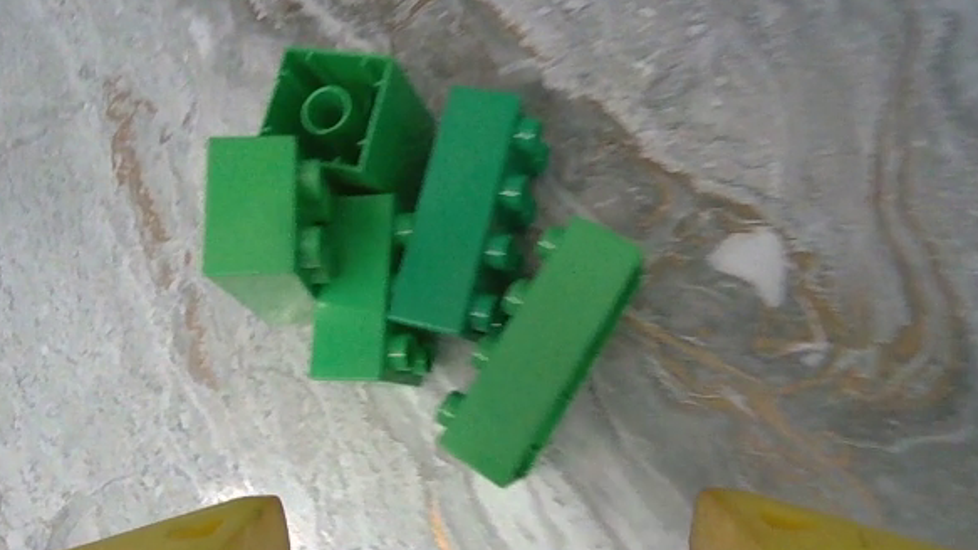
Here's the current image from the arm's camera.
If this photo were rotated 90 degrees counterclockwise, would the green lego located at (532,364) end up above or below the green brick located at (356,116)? Above
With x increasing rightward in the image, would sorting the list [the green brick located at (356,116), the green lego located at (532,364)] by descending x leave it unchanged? No
